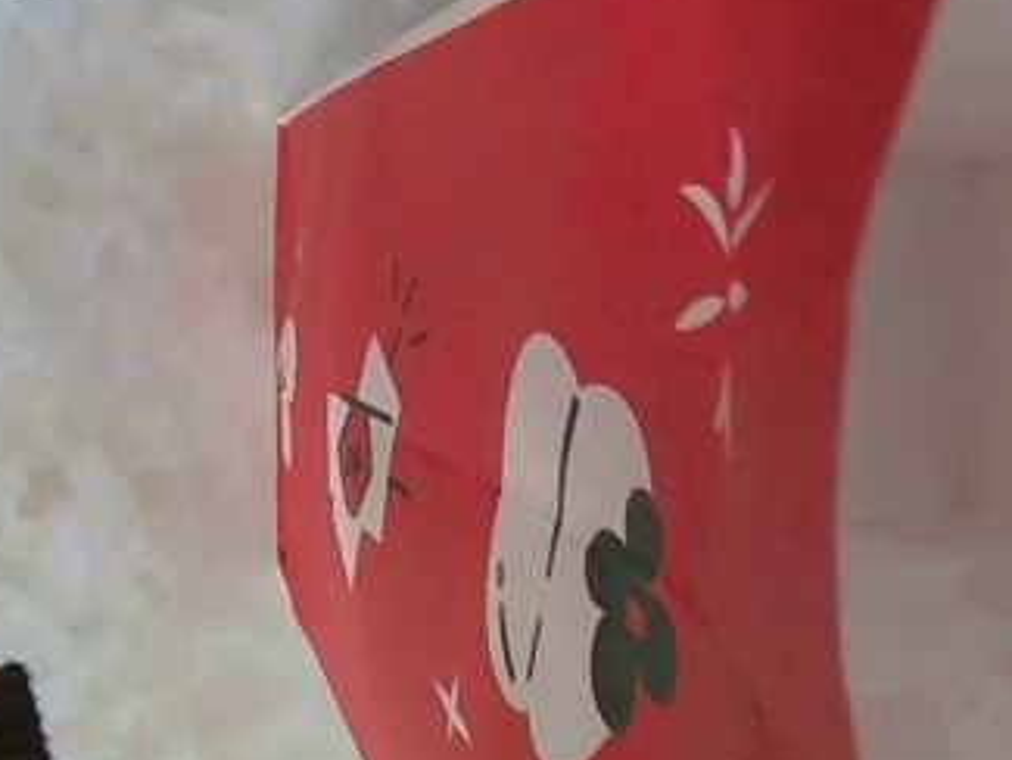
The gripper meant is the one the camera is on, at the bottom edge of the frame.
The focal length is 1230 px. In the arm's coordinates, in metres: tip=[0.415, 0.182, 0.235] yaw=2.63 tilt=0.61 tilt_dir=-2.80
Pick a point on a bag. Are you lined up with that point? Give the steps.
Bag: pixel (804, 403)
Where the gripper would land if lowered vertically: (202, 419)
Offset right in the picture ≈ 0.004 m
Offset up in the picture ≈ 0.028 m
Picture right, in the arm's axes = (cos(yaw), sin(yaw)) = (cos(2.63), sin(2.63)) = (-0.872, 0.490)
Picture up, in the arm's axes = (-sin(yaw), cos(yaw)) = (-0.490, -0.872)
Move = offset right · picture right + offset up · picture up = 0.004 · (-0.872, 0.490) + 0.028 · (-0.490, -0.872) = (-0.017, -0.022) m
New position = tip + move = (0.415, 0.182) + (-0.017, -0.022) = (0.398, 0.160) m
Length of the move = √((-0.017)² + (-0.022)²) = 0.028 m
Lined up (within 0.02 m)? 0.028 ≥ 0.02, so no
